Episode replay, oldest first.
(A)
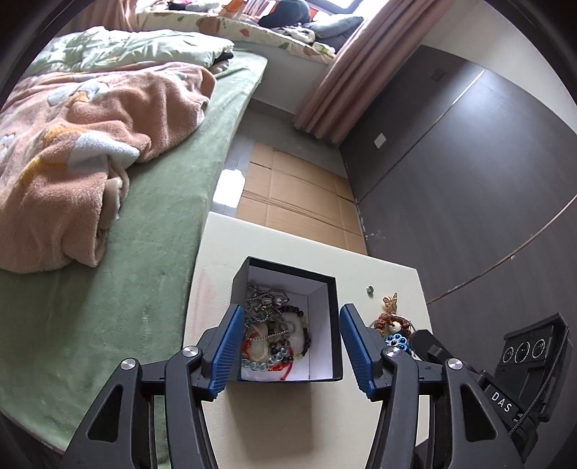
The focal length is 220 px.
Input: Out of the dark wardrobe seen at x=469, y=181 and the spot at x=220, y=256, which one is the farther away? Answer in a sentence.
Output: It's the dark wardrobe seen at x=469, y=181.
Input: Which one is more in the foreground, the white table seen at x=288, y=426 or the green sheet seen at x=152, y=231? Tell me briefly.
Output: Going with the white table.
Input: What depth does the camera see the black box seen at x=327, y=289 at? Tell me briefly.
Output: 0.249 m from the camera.
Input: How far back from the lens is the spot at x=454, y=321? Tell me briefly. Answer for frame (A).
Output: About 0.594 m from the camera.
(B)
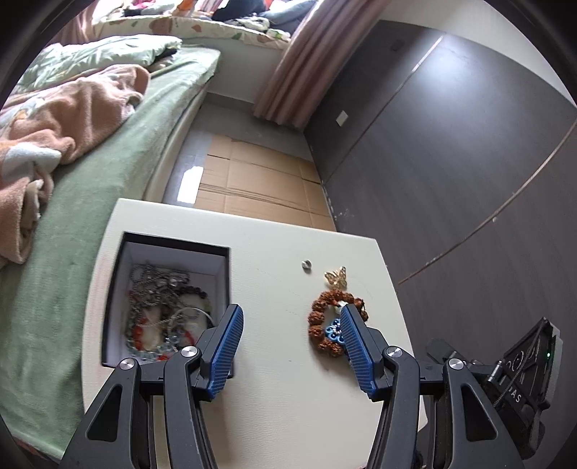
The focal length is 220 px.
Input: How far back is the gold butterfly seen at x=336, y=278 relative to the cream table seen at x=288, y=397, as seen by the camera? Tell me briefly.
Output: Around 0.112 m deeper.
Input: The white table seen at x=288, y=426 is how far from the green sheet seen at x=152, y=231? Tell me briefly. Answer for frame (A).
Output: Just about 0.275 m.
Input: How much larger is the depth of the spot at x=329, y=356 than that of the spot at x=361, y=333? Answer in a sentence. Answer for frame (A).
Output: The spot at x=329, y=356 is 0.120 m farther back.
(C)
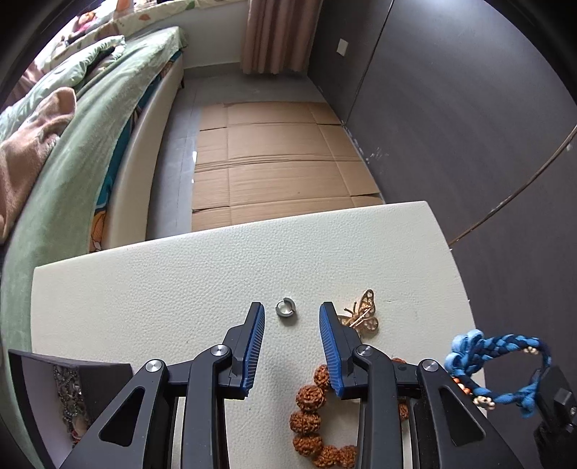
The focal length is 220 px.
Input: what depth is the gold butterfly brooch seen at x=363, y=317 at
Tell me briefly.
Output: Somewhere near 0.145 m.
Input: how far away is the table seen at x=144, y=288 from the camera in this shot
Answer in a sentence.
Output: It's roughly 0.137 m from the lens.
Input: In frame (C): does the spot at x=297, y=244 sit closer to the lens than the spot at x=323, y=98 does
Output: yes
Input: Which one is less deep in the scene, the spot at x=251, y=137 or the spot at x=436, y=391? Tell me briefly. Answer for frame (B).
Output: Looks like the spot at x=436, y=391.
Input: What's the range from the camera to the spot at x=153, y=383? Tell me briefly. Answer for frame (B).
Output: 0.061 m.
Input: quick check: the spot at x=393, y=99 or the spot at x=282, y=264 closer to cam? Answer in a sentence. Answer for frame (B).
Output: The nearer one is the spot at x=282, y=264.
